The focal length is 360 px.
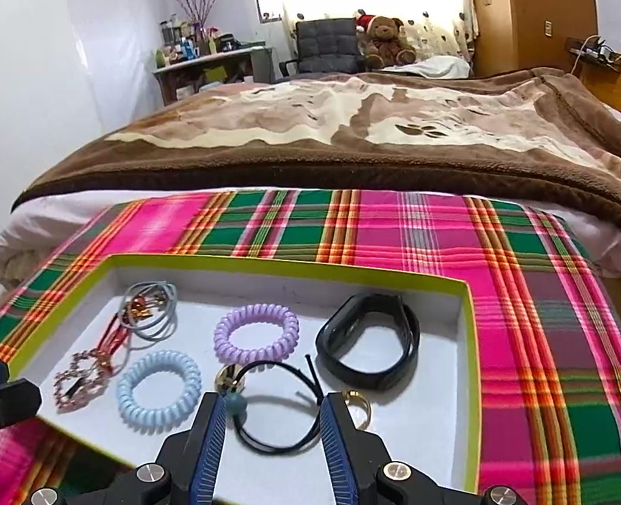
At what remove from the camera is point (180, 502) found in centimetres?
6.0

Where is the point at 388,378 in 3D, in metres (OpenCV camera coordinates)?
(0.042, 0.065, 0.179)

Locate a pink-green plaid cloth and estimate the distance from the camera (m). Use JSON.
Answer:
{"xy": [559, 366], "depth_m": 0.181}

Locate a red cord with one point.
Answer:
(115, 340)

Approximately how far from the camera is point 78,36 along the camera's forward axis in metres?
1.417

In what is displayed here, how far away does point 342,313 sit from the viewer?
21.1 cm

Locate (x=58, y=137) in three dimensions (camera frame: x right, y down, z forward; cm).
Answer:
(-121.2, -64.0, 141.4)

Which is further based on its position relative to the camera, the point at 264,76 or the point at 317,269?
the point at 264,76

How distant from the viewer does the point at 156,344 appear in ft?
0.741

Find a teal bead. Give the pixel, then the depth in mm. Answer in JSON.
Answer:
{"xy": [235, 404], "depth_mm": 172}

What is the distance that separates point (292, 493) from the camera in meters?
0.138

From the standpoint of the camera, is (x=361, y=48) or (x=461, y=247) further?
(x=361, y=48)

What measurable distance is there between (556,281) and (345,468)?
0.260 m

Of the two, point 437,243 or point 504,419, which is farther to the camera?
point 437,243

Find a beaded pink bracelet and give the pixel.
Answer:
(80, 384)

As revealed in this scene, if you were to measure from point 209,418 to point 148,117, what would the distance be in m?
1.179

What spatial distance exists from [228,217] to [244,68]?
2363mm

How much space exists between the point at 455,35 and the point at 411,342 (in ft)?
8.638

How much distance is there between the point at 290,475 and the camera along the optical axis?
0.480ft

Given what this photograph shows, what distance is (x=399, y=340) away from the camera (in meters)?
0.213

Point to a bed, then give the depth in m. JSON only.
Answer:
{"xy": [390, 120], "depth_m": 0.911}

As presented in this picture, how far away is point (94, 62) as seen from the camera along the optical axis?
1.591 meters
